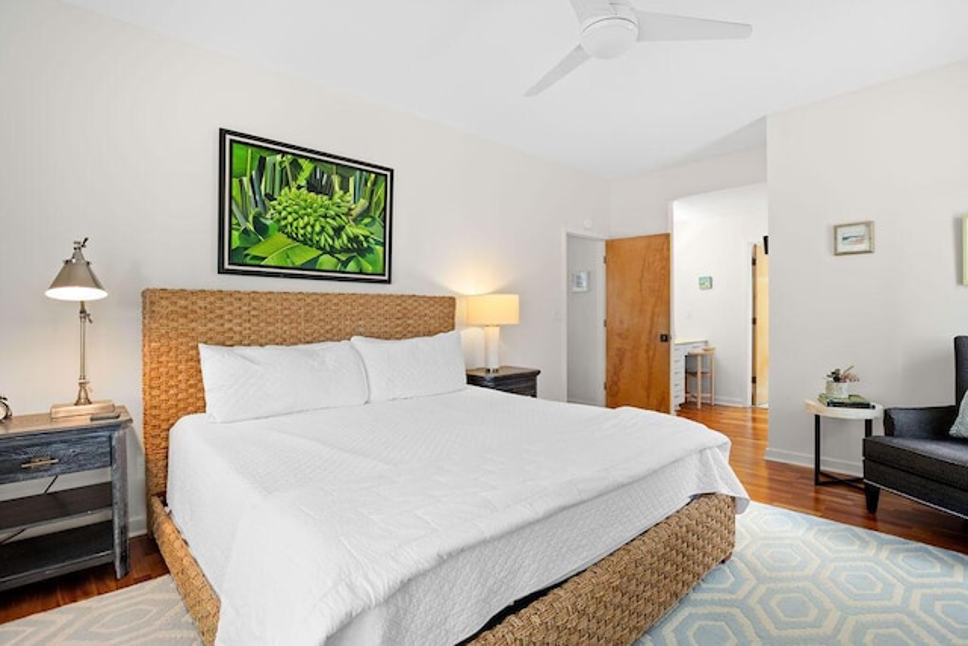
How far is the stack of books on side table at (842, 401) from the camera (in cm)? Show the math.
Edges: (817, 399), (871, 402)
Real span ≈ 36.1 cm
Span in the image = √((871 − 817)² + (402 − 399)²) = 54 px
Focal length ≈ 490 px
Distance from the camera = focal length × real span ÷ span in the image = 490 × 36.1 ÷ 54 = 327.6 cm
